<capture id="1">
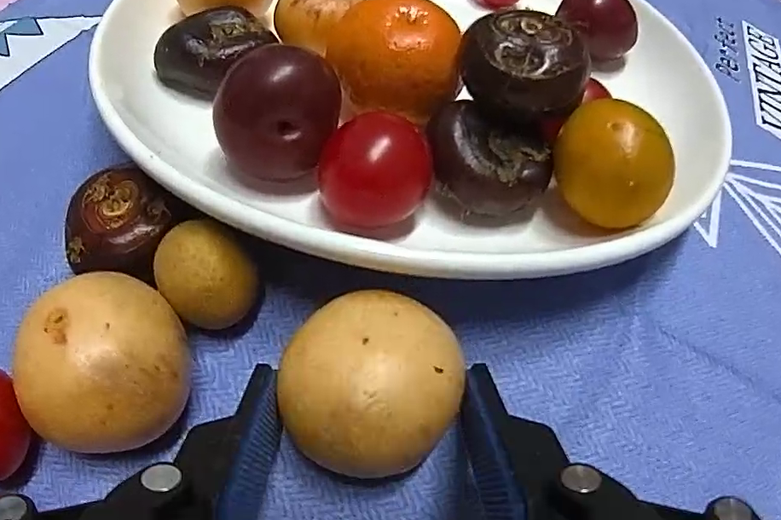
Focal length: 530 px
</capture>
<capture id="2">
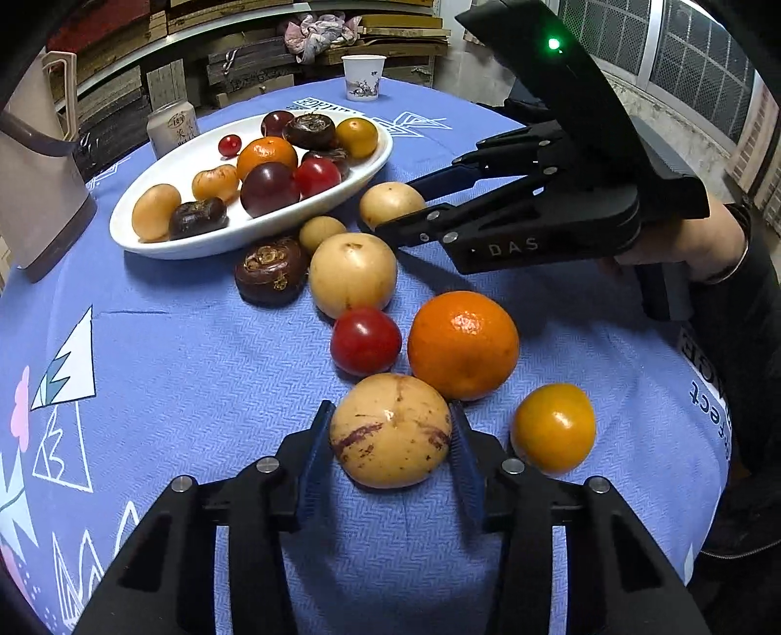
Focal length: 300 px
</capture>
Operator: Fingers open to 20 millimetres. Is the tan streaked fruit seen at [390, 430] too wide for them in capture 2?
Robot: Yes
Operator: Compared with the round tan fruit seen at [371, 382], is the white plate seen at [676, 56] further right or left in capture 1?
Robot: right
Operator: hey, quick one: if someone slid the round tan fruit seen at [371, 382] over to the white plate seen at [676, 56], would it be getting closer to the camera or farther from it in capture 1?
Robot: farther
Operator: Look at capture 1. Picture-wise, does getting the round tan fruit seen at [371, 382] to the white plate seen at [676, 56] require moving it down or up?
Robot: up
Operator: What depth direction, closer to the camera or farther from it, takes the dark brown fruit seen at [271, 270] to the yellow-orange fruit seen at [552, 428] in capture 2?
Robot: closer
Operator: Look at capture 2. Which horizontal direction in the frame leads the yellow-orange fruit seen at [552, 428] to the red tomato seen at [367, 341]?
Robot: left
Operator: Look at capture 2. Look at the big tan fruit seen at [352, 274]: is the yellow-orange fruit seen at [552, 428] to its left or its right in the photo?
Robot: right
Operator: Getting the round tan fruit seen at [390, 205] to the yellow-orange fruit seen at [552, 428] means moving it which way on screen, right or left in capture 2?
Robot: right
